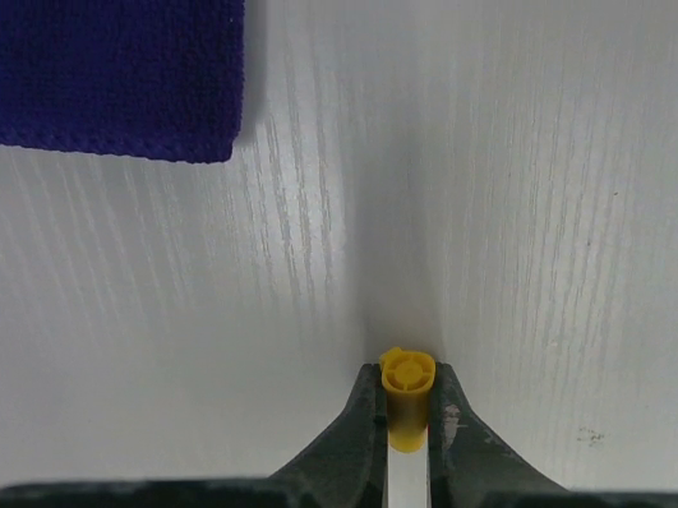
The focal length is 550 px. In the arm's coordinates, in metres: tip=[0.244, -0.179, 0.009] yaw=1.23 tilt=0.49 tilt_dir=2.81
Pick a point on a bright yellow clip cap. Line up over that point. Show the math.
Bright yellow clip cap: pixel (407, 366)
Spot straight below the gripper: (411, 373)
Offset right in the image ≈ -0.001 m
Offset up in the image ≈ 0.010 m
Image right, in the arm's axes = (cos(yaw), sin(yaw)) = (cos(1.23), sin(1.23)) = (0.334, 0.942)
Image up, in the arm's axes = (-sin(yaw), cos(yaw)) = (-0.942, 0.334)
Move = offset right × image right + offset up × image up = -0.001 × (0.334, 0.942) + 0.010 × (-0.942, 0.334) = (-0.010, 0.002) m
New position = tip + move = (0.244, -0.179) + (-0.010, 0.002) = (0.234, -0.177) m
Length of the move = √((-0.010)² + 0.002²) = 0.010 m
Lined up before moving (within 0.02 m)? 0.010 < 0.02, so yes
